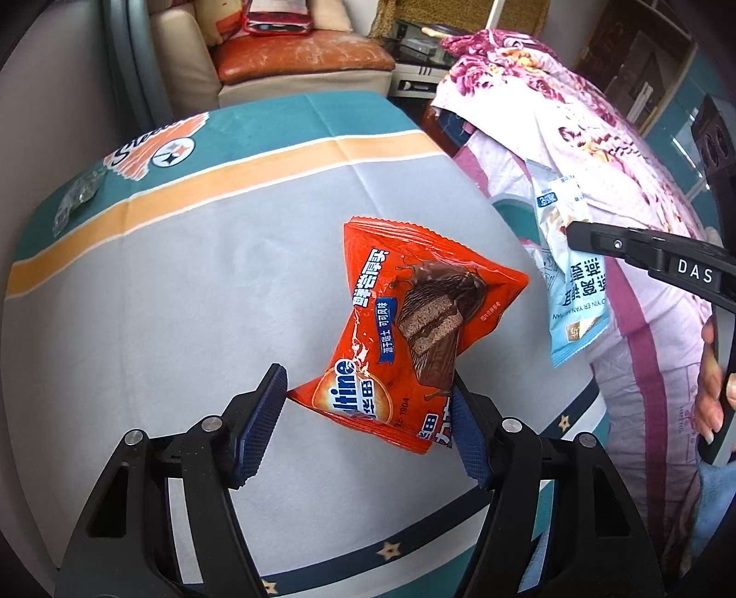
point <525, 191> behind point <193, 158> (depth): 258 millimetres
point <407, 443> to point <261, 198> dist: 229 millimetres
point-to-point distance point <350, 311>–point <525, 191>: 538 millimetres
